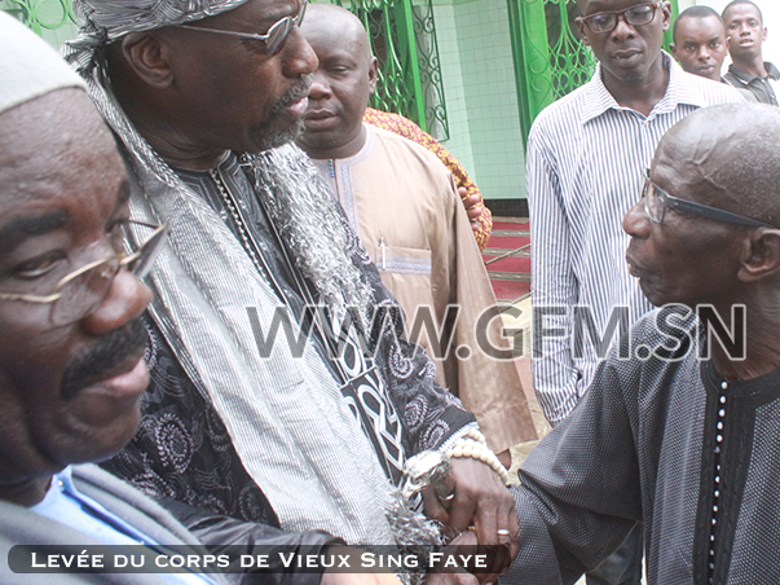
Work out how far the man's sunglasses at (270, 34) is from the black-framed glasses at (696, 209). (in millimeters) around 452 millimetres
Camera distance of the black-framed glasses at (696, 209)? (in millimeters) around 1095 millimetres
